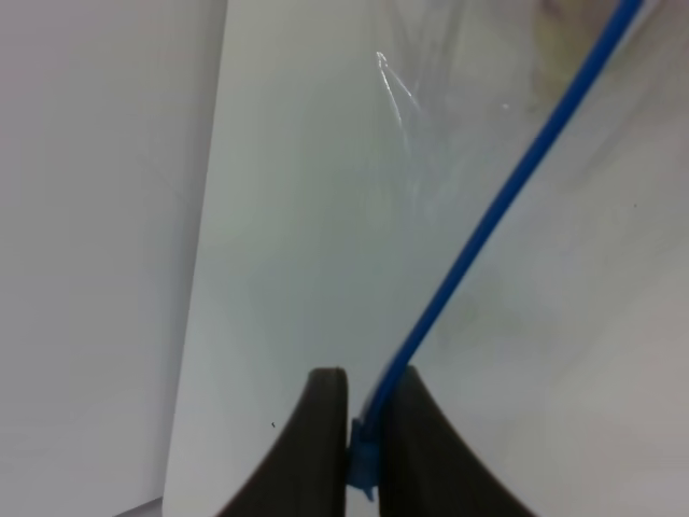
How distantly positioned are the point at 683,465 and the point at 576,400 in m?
0.041

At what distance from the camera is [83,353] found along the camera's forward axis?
45.1cm

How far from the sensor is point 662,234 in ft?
0.721

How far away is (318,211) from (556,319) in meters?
0.144

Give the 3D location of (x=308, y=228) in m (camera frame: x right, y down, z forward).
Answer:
(-0.019, -0.014, 0.359)

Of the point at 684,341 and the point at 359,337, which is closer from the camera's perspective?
the point at 684,341

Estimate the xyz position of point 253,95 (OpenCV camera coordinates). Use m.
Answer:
(-0.052, -0.093, 0.382)

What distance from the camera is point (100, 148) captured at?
0.398 metres

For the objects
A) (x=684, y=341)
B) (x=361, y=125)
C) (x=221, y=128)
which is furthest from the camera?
(x=221, y=128)

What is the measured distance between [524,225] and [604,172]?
0.037 meters

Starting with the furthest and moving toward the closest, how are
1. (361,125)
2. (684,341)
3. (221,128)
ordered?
(221,128) > (361,125) > (684,341)

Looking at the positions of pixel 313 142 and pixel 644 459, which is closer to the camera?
pixel 644 459

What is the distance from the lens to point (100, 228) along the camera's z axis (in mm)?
421

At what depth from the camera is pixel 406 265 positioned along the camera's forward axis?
30.8 cm

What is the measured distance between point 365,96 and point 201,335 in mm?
238

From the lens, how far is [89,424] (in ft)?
1.584

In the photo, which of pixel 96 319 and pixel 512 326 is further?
pixel 96 319

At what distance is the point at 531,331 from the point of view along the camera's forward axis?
263 mm

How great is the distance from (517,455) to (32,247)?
0.298 metres

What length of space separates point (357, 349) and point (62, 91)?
219 millimetres

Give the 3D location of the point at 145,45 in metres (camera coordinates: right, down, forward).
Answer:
(-0.117, -0.124, 0.391)

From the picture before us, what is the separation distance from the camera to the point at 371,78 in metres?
0.306

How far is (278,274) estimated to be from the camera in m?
0.387
